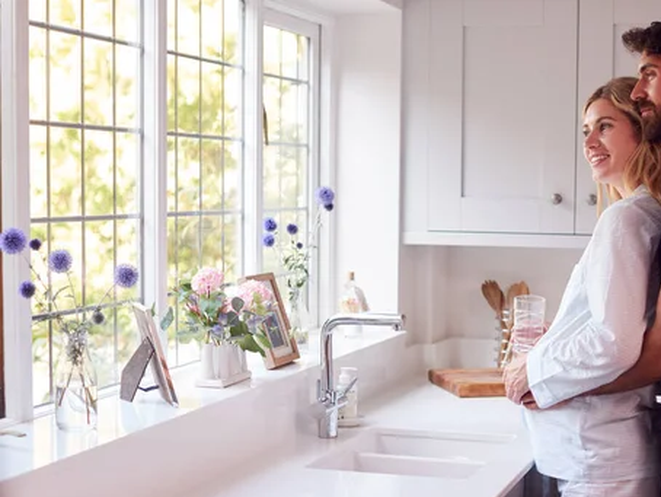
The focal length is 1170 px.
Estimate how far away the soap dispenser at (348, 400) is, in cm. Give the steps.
Opposite edges: (347, 366), (349, 426)
Real span across the view: about 16.6 cm
Span in the image = sqrt((349 - 347)^2 + (426 - 366)^2) = 60 px
Depth = focal length * real span / span in the image = 1170 * 16.6 / 60 = 323.7 cm
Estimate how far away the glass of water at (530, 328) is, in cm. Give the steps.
Opposite edges: (531, 294), (526, 353)
Real span across the view: about 15.3 cm
Span in the image = sqrt((531 - 526)^2 + (353 - 294)^2) = 59 px
Depth = focal length * real span / span in the image = 1170 * 15.3 / 59 = 303.4 cm
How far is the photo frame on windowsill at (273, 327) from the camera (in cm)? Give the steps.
Opposite edges: (259, 273), (283, 366)
Real span across the view: about 26.2 cm
Span in the image = sqrt((283 - 259)^2 + (366 - 273)^2) = 96 px
Depth = focal length * real span / span in the image = 1170 * 26.2 / 96 = 319.3 cm
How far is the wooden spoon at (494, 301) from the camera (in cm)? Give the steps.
Opposite edges: (482, 283), (501, 314)
Real span across the view: about 13.6 cm
Span in the image = sqrt((501 - 482)^2 + (314 - 283)^2) = 36 px
Depth = focal length * real span / span in the image = 1170 * 13.6 / 36 = 442.0 cm
